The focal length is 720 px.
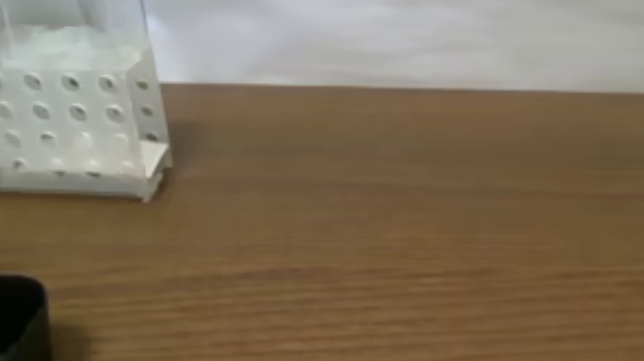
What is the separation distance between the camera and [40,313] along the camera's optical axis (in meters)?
0.323

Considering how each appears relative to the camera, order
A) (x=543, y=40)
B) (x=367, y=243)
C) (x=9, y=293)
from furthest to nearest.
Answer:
(x=543, y=40), (x=367, y=243), (x=9, y=293)

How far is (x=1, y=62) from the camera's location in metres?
0.461

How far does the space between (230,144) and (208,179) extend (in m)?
0.052

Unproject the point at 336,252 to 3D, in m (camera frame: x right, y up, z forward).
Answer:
(0.010, -0.043, 0.429)

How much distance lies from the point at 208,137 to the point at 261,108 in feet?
0.195

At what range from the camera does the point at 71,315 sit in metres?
0.390

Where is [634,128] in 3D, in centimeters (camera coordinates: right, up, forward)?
(25.3, 4.3, 55.5)

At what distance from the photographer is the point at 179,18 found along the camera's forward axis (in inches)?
24.53

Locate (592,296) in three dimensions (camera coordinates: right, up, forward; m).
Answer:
(0.150, -0.064, 0.380)

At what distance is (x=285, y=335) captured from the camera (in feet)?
1.209

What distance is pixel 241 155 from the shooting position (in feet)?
1.763

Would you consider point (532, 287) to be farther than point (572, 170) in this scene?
No

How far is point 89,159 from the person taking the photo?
483mm

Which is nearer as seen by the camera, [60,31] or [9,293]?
[9,293]

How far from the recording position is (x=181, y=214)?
0.471 m

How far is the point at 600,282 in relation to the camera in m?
0.389

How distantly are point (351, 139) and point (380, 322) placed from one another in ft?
0.683

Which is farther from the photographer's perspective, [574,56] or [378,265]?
[574,56]

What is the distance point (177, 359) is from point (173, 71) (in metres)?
0.344

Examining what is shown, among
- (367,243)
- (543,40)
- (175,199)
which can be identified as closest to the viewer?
(367,243)

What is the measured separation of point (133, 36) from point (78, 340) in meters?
0.203

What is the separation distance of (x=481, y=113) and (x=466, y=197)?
0.439 feet
